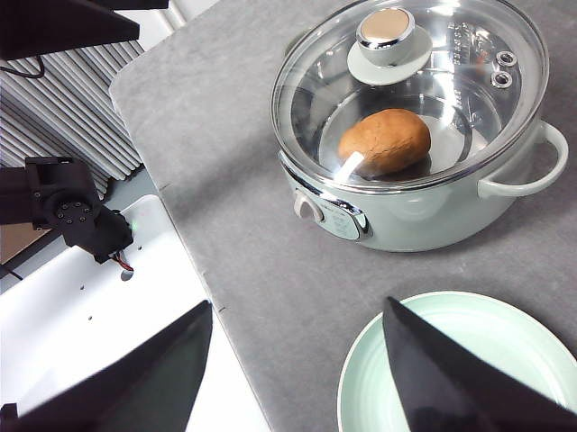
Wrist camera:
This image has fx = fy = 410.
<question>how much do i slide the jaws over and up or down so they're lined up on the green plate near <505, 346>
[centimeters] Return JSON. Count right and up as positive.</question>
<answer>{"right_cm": 18.2, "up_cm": -16.5}</answer>
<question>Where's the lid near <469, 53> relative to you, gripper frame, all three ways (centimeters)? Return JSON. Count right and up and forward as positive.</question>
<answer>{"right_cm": 16.8, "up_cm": 7.5, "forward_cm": 32.1}</answer>
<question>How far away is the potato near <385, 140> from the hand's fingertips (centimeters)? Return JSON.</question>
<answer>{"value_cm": 29.5}</answer>
